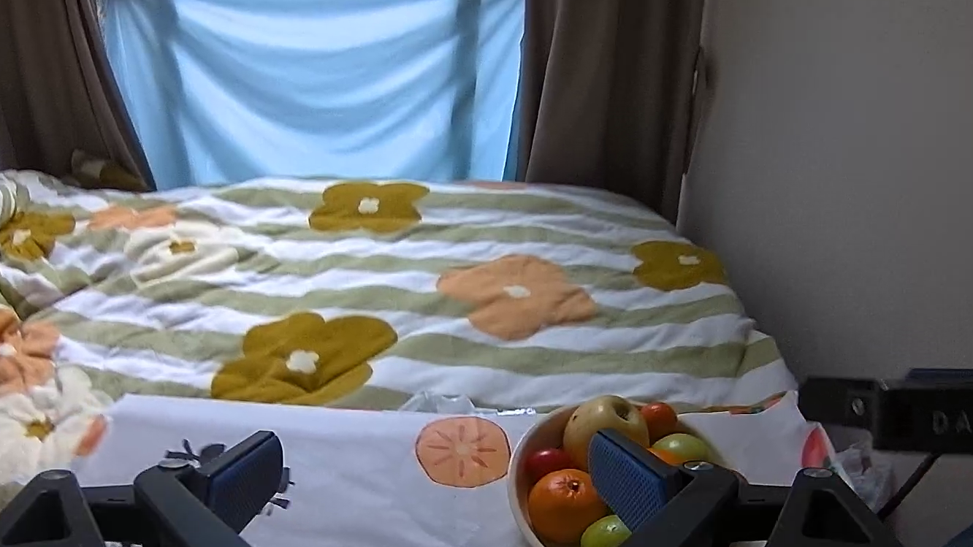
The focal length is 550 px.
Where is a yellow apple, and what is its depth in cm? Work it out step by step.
Pixel: (600, 412)
Endpoints: (562, 444), (641, 415)
Span in the image = sqrt((641 - 562)^2 + (444 - 415)^2) = 84 px
True span ≈ 6.8 cm
Depth = focal length * true span / span in the image = 550 * 6.8 / 84 = 44.5 cm
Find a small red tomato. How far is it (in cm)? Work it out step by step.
Pixel: (544, 462)
Endpoints: (526, 470), (567, 453)
Span in the image = sqrt((567 - 526)^2 + (470 - 453)^2) = 44 px
True span ≈ 3.6 cm
Depth = focal length * true span / span in the image = 550 * 3.6 / 44 = 45.0 cm
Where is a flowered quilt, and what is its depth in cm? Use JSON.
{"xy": [41, 297], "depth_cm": 91.8}
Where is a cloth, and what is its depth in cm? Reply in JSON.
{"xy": [244, 76], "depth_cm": 148.0}
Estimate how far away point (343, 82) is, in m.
1.524
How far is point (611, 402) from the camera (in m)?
0.417
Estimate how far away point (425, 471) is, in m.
0.440
